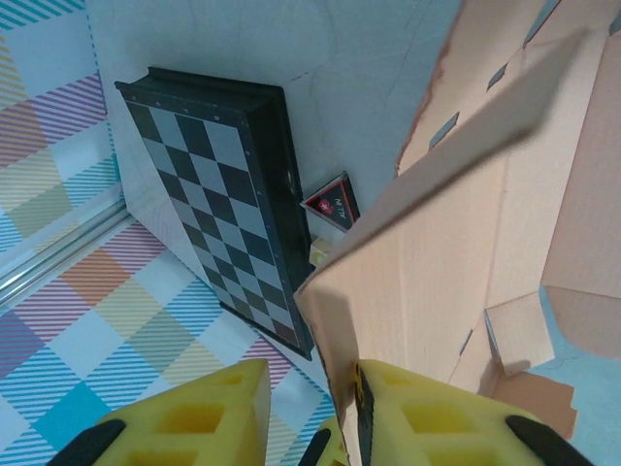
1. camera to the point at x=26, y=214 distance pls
Around 57.6cm.
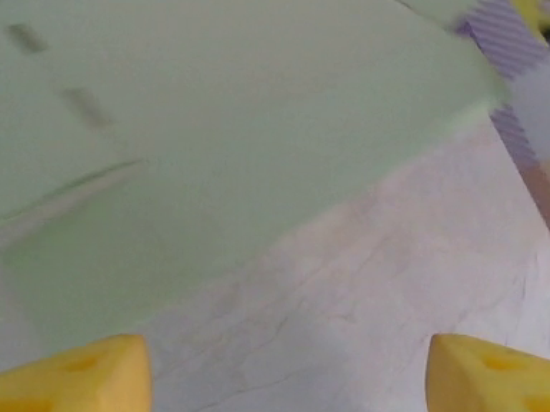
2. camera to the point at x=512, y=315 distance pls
Around 43.6cm.
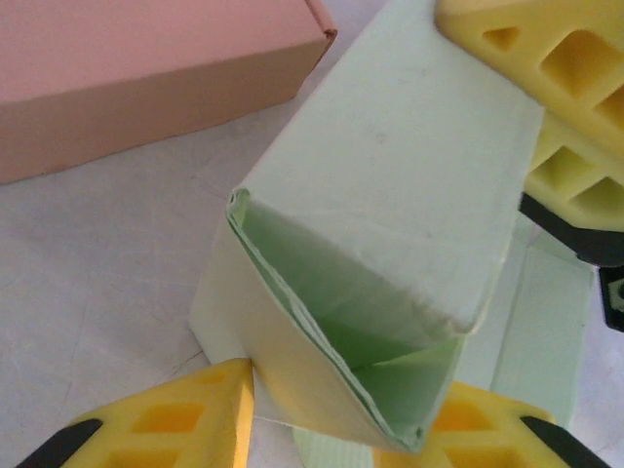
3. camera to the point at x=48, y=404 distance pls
Around 11.5cm.
